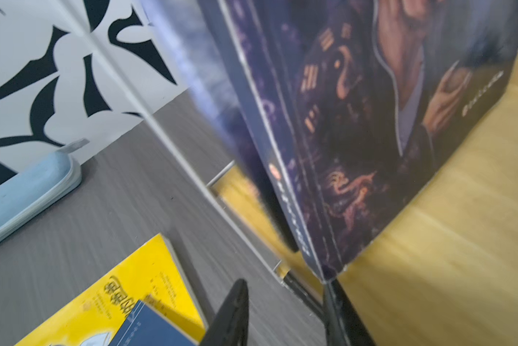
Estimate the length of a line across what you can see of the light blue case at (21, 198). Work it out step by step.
Actual size: about 7.5 cm
Edges: (9, 178), (34, 217)
Size in pixels = sqrt((34 - 9)^2 + (217 - 178)^2) = 46 px
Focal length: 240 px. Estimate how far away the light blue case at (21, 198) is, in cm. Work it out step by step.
Depth = focal length * actual size / size in pixels = 240 * 7.5 / 46 = 39.1 cm
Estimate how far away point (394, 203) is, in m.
0.11
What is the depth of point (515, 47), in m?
0.13
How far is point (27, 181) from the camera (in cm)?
39.4
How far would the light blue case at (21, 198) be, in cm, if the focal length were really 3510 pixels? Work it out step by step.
Depth = focal length * actual size / size in pixels = 3510 * 7.5 / 46 = 572.3 cm
